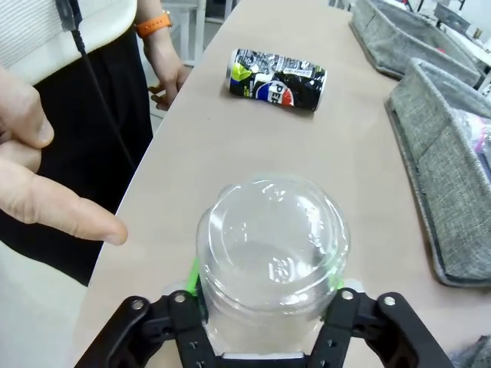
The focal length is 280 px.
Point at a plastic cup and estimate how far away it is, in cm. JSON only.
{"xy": [273, 237], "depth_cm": 11.6}
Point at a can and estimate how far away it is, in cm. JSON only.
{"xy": [273, 78], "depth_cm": 29.5}
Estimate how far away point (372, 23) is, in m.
0.43
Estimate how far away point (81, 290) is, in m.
0.98
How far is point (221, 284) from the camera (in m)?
0.11
